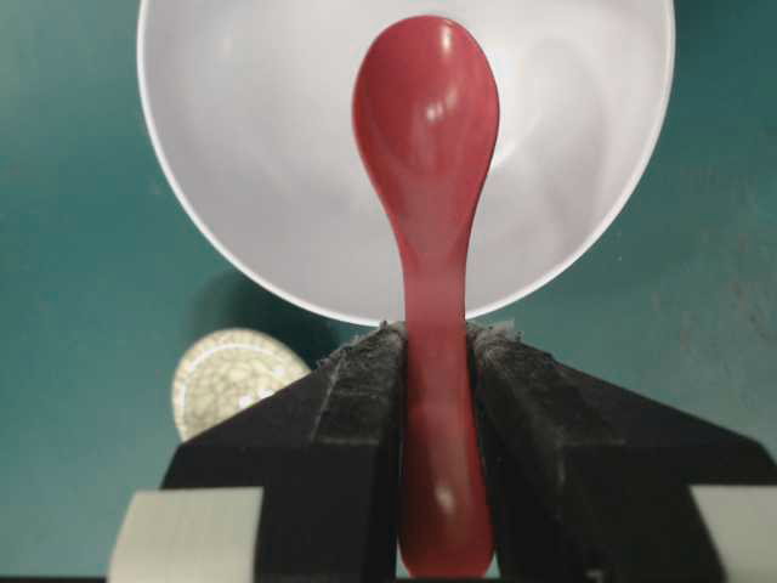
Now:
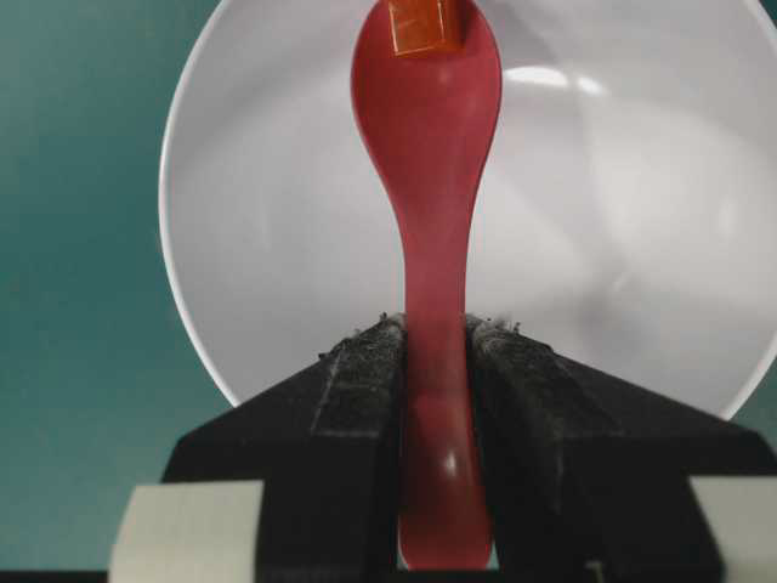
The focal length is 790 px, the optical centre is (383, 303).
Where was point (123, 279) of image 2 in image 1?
[105, 144]
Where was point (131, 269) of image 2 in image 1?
[112, 133]
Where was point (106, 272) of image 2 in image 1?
[89, 138]
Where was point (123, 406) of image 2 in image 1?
[112, 262]
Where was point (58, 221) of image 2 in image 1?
[44, 93]
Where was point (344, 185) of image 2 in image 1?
[294, 35]
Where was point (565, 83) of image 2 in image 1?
out of view
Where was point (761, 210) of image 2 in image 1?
[641, 19]
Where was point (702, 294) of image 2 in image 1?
[600, 105]
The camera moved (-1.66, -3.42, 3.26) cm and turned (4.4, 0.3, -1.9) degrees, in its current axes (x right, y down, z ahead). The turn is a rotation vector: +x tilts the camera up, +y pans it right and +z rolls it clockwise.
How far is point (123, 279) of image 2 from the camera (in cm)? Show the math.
In image 1: (105, 144)
Lens distortion: small
Corrected for the turn = (105, 144) rotated by (-4.4, -0.3, 1.9) degrees = (108, 197)
Parallax in y = 197 − 279 = -82 px
Pixels from centre = 197 − 303 = -106 px
Depth = (focal length × move down − pixels from centre × move ahead) ÷ parallax = (790 × (-3.42) − (-106) × 3.26) ÷ (-82) = (-2701.8 − (-345.56)) ÷ (-82) = -2356.24 ÷ (-82) = 28.7 cm
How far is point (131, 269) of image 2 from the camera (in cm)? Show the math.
In image 1: (112, 133)
Lens distortion: small
Corrected for the turn = (112, 133) rotated by (-4.4, -0.3, 1.9) degrees = (116, 187)
Parallax in y = 187 − 269 = -82 px
Pixels from centre = 187 − 303 = -116 px
Depth = (focal length × move down − pixels from centre × move ahead) ÷ parallax = (790 × (-3.42) − (-116) × 3.26) ÷ (-82) = (-2701.8 − (-378.16)) ÷ (-82) = -2323.64 ÷ (-82) = 28.3 cm
